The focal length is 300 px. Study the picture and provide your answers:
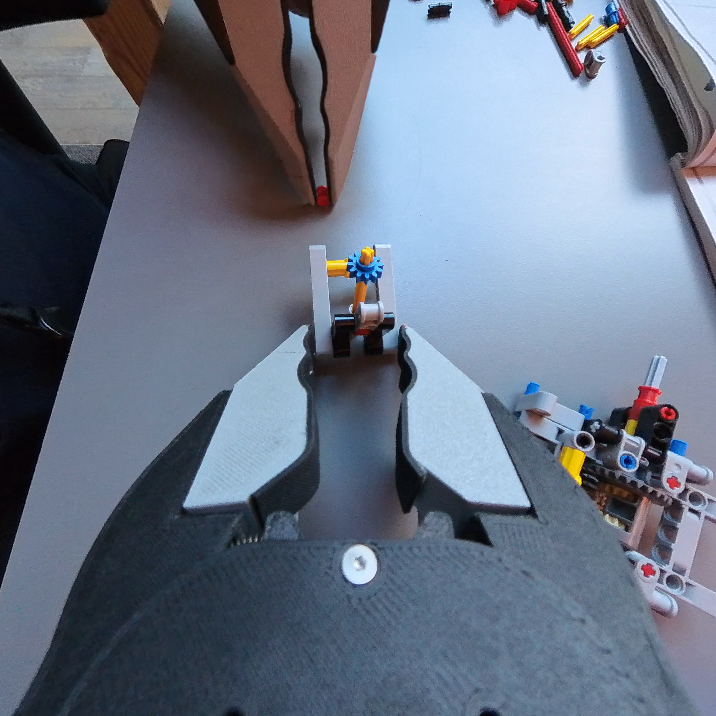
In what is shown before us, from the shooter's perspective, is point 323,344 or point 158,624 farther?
point 323,344

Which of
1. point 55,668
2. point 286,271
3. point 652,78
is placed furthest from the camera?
point 652,78

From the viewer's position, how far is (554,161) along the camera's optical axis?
0.180 meters

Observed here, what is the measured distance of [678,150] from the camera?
0.179 metres

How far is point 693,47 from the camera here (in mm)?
166

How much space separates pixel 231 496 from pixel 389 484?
8.9 centimetres

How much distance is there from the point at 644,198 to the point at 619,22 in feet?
0.451

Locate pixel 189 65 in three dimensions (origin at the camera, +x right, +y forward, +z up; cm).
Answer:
(-11.6, 20.6, 20.1)

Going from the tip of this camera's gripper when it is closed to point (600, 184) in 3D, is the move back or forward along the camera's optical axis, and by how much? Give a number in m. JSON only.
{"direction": "forward", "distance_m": 0.022}

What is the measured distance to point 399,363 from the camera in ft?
0.443

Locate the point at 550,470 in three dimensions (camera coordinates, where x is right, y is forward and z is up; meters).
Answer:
(0.045, 0.070, -0.026)

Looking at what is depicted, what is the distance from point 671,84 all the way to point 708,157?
0.180 ft

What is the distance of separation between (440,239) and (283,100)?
101 millimetres

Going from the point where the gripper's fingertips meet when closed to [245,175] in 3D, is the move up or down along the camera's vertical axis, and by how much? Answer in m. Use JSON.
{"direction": "up", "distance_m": 0.097}

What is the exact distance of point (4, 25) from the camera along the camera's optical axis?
0.256 metres

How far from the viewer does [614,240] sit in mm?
166

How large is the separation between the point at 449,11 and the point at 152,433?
1.081ft

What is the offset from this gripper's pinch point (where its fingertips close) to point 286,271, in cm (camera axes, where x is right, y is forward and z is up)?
(-3.9, 1.4, 3.4)

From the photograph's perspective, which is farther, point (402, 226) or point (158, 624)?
point (402, 226)

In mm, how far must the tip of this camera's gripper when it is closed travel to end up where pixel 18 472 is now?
262

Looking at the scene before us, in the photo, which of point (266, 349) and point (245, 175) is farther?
point (245, 175)

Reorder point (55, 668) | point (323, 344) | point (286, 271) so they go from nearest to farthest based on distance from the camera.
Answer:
1. point (55, 668)
2. point (323, 344)
3. point (286, 271)

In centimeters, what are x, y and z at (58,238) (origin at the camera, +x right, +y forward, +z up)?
(-21.2, 21.3, 8.5)

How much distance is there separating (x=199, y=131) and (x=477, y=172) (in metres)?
0.176

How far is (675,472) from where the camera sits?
0.111 meters

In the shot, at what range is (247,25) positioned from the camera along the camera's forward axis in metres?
0.123

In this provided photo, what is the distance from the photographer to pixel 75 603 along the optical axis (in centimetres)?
4.9
